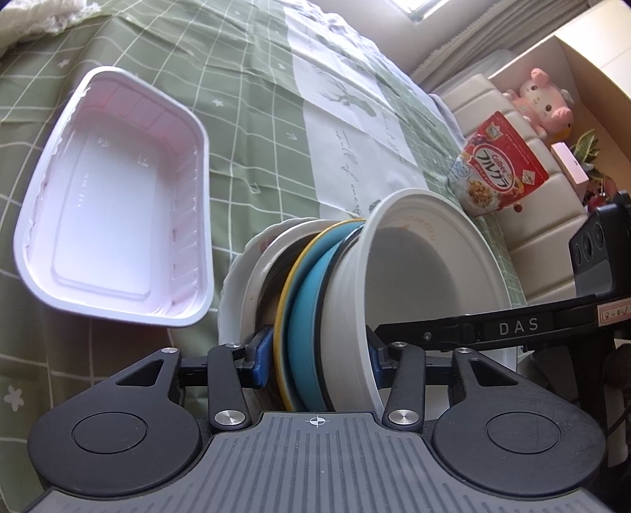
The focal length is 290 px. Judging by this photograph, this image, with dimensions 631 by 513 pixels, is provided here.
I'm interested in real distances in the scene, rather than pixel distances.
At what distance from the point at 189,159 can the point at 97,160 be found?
0.246 feet

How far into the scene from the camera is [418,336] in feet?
0.459

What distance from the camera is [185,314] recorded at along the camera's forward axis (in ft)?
0.478

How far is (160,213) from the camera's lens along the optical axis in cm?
18.9

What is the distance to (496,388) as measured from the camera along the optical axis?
0.065m

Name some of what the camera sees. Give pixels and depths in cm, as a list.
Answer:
- white plastic tray (114,205): 16.0 cm
- green checked tablecloth (245,79): 32.0 cm
- cereal bag (497,174): 62.3 cm
- white bowl (426,272): 17.4 cm

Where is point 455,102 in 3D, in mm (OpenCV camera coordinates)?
(687, -783, 1195)

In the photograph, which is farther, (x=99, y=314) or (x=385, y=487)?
(x=99, y=314)

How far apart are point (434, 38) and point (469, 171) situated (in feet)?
5.667

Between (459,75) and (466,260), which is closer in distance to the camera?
(466,260)

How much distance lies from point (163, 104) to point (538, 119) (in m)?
1.634

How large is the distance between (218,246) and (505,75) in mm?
1689

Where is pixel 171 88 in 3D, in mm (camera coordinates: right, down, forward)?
(-146, -172, 234)

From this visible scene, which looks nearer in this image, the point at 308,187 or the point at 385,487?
the point at 385,487

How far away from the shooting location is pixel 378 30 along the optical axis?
5.163ft

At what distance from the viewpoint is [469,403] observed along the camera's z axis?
2.38 inches

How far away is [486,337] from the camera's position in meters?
0.119

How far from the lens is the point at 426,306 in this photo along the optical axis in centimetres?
17.8
